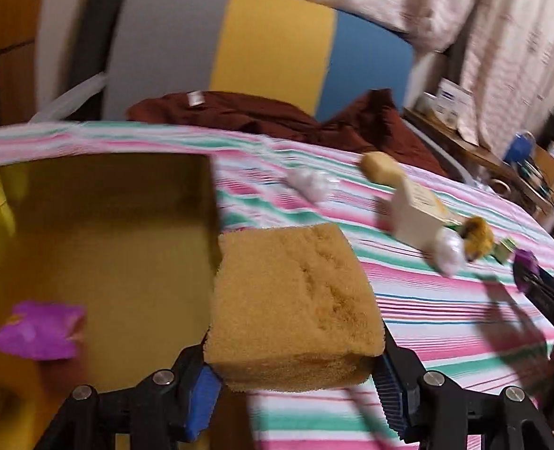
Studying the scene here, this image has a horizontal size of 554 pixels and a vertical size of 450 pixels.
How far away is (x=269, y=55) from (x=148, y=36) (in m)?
0.421

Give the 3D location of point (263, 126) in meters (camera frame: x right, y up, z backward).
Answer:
(-0.045, 0.312, -0.885)

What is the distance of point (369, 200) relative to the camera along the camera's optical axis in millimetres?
394

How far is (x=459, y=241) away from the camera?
30.0 centimetres

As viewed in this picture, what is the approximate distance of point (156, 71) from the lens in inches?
31.75

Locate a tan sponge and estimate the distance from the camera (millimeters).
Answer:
[294,307], 99 millimeters

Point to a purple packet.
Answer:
(40, 331)

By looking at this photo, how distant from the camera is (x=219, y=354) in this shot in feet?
0.283

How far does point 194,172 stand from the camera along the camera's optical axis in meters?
0.282

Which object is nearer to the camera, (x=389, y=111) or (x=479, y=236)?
(x=479, y=236)

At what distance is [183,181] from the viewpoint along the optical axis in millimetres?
286

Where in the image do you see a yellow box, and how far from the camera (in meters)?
(101, 227), 0.241 meters

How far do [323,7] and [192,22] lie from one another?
0.470 meters

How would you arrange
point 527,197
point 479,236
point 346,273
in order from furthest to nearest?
point 527,197 > point 479,236 > point 346,273

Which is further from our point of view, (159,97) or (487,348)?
(159,97)

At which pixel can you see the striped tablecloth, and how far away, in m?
(431,321), 0.234 m

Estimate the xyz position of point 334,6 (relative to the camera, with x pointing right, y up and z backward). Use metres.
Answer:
(0.201, 0.858, -0.873)

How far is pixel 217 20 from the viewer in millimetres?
772

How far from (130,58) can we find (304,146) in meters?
0.739

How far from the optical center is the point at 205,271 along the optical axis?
230 mm

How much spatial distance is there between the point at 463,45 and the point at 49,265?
1.689 metres
